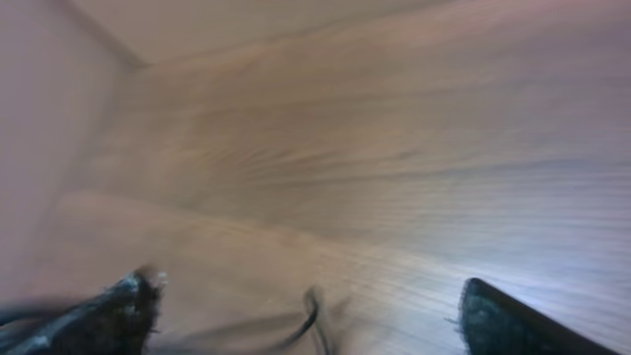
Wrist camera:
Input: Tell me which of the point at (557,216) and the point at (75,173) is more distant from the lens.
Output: The point at (75,173)
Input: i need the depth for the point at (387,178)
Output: 38.7 centimeters
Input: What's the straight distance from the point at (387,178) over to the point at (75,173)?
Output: 83.0 centimeters
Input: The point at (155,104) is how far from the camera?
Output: 76.6 centimeters
